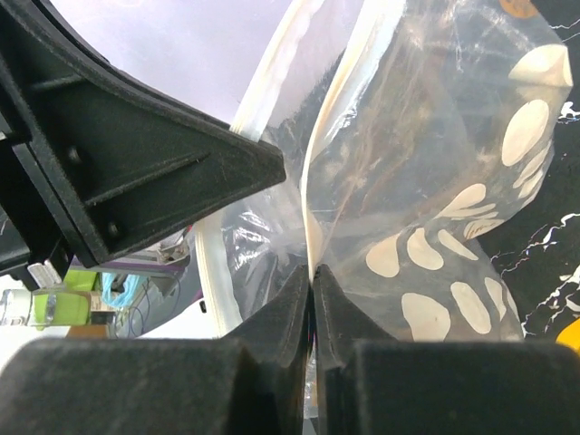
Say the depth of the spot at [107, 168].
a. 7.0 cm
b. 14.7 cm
b
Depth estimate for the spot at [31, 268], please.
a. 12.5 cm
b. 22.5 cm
a
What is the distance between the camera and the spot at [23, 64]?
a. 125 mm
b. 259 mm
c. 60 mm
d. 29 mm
a
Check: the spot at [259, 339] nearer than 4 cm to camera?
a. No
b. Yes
a
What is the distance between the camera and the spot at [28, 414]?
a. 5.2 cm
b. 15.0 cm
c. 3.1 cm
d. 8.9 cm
c
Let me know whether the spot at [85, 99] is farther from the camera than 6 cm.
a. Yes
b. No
a
